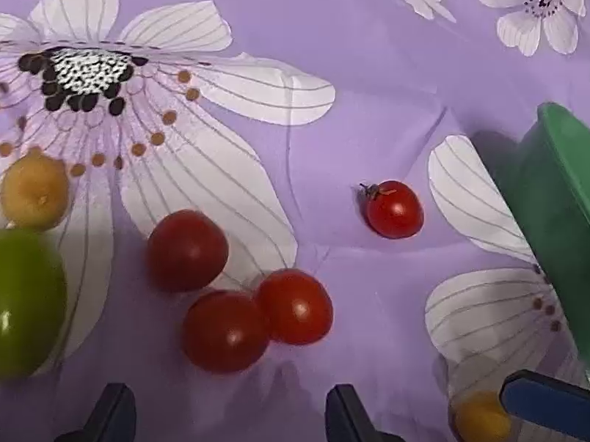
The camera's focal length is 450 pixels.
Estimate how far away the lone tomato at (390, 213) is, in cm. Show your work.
Physical size: about 2.9 cm
Endpoints: (387, 180), (394, 239)
Size in pixels = sqrt((394 - 387)^2 + (239 - 180)^2) = 59 px
Depth = focal length * physical size / size in pixels = 450 * 2.9 / 59 = 22.1 cm
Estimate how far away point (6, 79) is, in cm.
14.4
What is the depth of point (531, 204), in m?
0.217
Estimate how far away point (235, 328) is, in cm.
14.0
